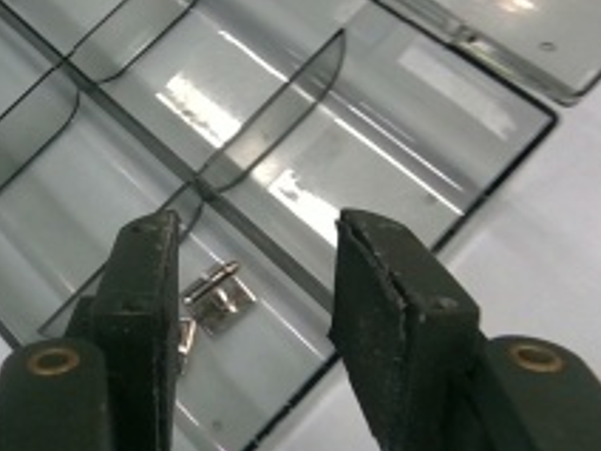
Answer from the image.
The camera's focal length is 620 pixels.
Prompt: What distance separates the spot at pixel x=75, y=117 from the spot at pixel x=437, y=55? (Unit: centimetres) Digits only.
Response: 11.8

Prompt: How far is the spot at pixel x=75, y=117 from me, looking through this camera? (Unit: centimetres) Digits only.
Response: 19.9

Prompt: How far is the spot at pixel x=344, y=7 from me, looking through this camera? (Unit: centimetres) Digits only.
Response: 20.4

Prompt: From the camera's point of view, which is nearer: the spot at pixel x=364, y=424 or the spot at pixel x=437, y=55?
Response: spot at pixel x=364, y=424

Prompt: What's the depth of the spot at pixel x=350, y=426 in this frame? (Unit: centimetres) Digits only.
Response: 16.6

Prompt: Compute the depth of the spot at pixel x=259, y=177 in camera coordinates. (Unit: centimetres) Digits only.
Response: 18.9

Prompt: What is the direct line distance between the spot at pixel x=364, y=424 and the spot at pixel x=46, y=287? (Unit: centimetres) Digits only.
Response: 10.2

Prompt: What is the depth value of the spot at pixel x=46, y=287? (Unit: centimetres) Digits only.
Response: 18.1

